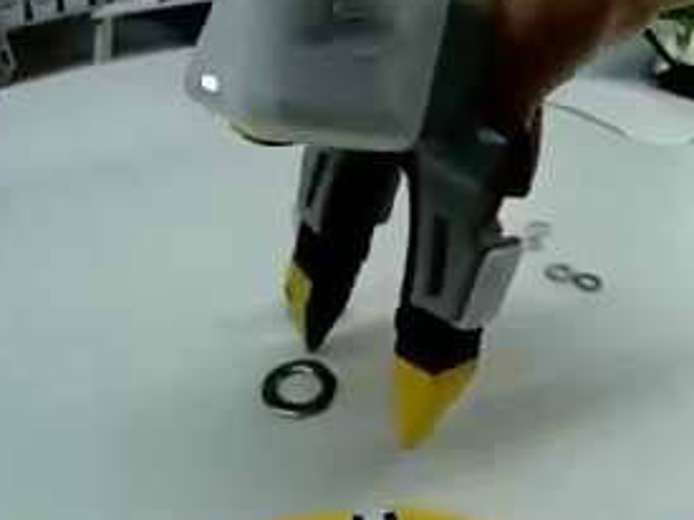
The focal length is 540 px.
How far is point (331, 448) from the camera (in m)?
0.223
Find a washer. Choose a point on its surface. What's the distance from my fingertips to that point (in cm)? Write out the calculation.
Where the fingertips would meet: at (351, 483), depth ≈ 12.4 cm
Washer: at (291, 369), depth ≈ 26.1 cm
Forward = object depth − fingertip depth = 26.1 − 12.4 = 13.7 cm
Right of the fingertips ≈ -3.3 cm
Down from the fingertips ≈ -0.5 cm
Total distance = √(forward² + right² + down²) = √(13.7² + (-3.3)² + (-0.5)²) = 14.1 cm
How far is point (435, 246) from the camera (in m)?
0.176
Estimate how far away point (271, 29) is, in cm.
11.0
